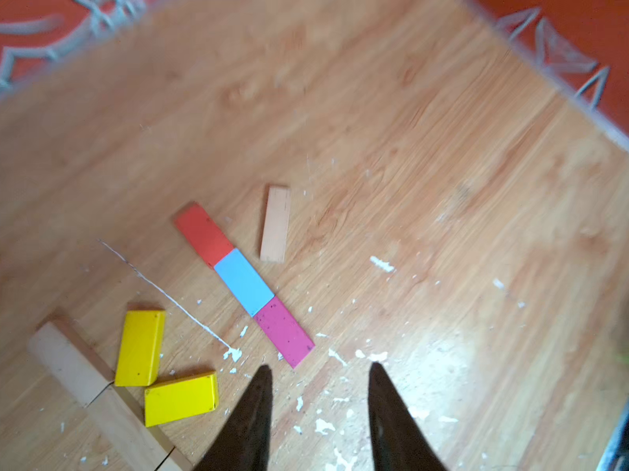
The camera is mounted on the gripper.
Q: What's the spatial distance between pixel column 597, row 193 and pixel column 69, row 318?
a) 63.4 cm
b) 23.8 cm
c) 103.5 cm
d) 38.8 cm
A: a) 63.4 cm
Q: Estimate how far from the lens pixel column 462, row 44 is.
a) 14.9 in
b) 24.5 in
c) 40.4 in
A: a) 14.9 in
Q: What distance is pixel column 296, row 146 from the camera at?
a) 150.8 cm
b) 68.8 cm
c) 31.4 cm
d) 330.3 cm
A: c) 31.4 cm
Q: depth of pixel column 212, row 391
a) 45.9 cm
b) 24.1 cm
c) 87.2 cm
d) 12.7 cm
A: b) 24.1 cm
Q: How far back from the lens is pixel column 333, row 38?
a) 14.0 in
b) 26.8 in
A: a) 14.0 in
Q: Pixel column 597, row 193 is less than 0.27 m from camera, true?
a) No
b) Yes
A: a) No
